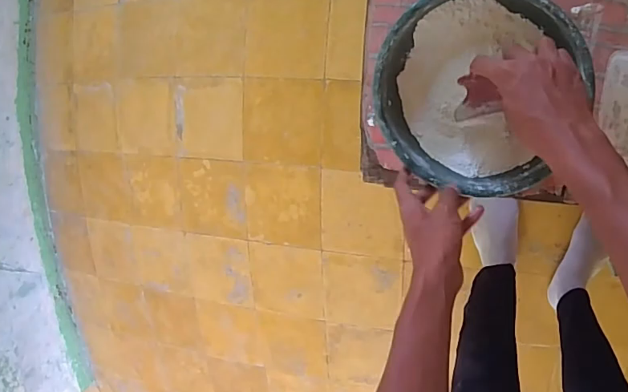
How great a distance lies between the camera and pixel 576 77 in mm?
404

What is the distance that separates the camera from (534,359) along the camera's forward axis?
1130 millimetres

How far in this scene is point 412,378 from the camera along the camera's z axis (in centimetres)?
39.4

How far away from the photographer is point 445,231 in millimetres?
474

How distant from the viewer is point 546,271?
1012 millimetres

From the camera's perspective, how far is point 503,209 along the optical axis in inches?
37.47

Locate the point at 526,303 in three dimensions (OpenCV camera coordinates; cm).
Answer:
(49.9, 25.7, 107.3)

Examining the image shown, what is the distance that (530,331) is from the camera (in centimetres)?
109.7

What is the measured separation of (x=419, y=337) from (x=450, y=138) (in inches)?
11.00

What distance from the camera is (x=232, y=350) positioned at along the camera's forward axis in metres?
1.397

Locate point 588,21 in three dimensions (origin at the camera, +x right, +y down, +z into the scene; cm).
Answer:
(32.7, -23.0, 52.3)

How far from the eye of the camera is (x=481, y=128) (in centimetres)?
58.5

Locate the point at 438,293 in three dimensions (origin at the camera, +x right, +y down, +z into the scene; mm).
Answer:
(117, 92, 451)
